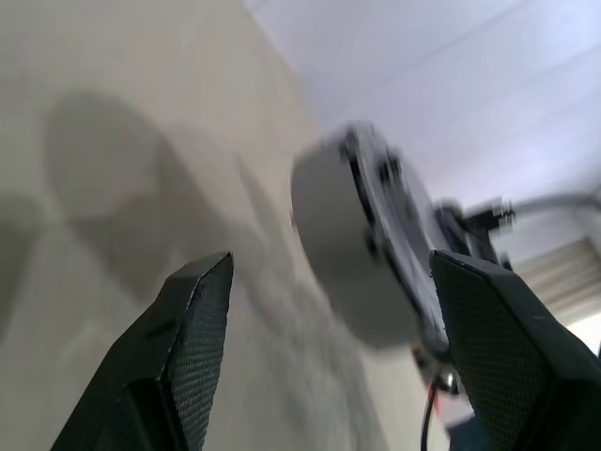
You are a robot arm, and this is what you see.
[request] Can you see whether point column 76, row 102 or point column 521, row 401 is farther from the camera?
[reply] point column 76, row 102
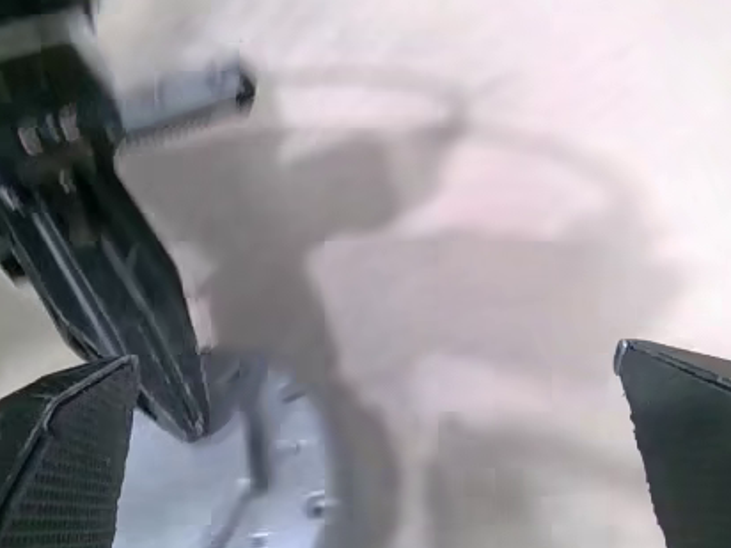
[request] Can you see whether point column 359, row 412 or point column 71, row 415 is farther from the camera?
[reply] point column 359, row 412
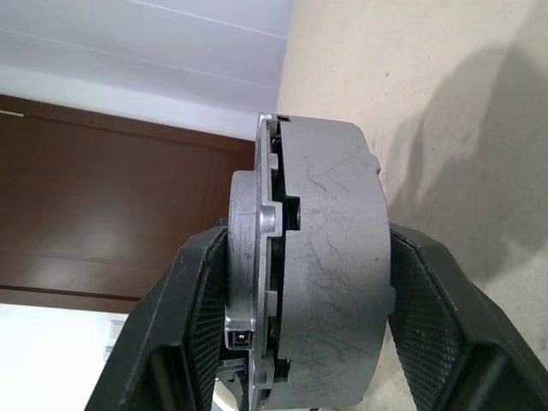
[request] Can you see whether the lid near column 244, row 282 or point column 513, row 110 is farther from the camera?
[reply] point column 513, row 110
